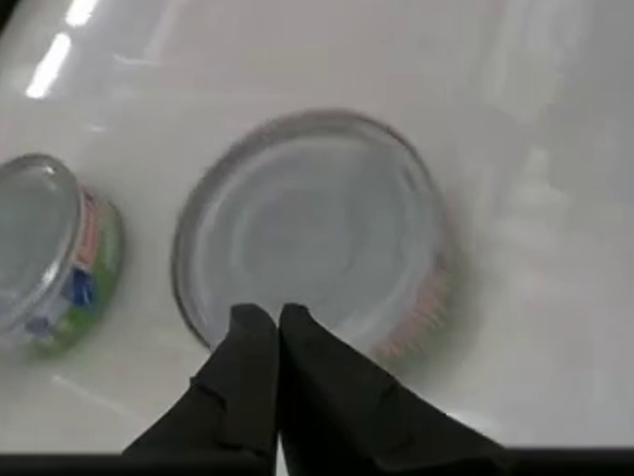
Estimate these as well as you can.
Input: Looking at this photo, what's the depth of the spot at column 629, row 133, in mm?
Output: 194 mm
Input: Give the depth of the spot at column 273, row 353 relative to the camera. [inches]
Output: 3.3 in
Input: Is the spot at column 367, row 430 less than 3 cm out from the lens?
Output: nope
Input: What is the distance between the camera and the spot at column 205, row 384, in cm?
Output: 7.3 cm
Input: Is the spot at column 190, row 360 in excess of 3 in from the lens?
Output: yep
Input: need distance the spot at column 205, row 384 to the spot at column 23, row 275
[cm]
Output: 17.7 cm
